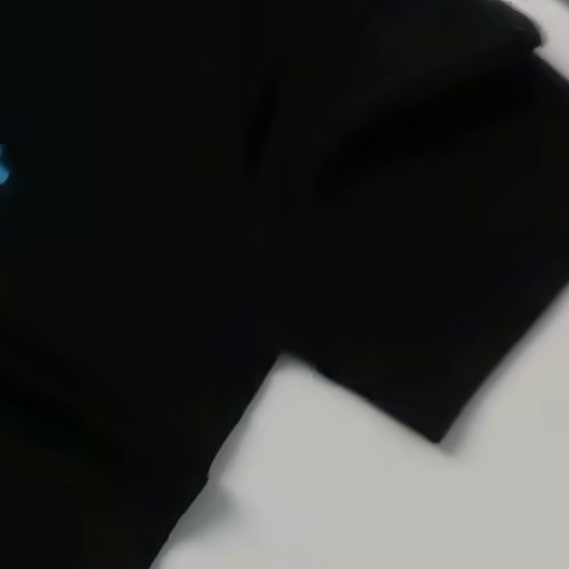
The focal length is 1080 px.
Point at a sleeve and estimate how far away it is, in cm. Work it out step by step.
Position in the image: (464, 178)
Edges: (306, 97), (548, 304)
Span in pixels = √((548 - 306)² + (304 - 97)²) = 318 px
Actual span ≈ 14.3 cm
Depth = focal length × actual span / span in pixels = 1080 × 14.3 / 318 = 48.6 cm
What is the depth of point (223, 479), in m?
0.432
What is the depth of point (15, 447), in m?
0.414
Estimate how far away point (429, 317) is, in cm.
47.0
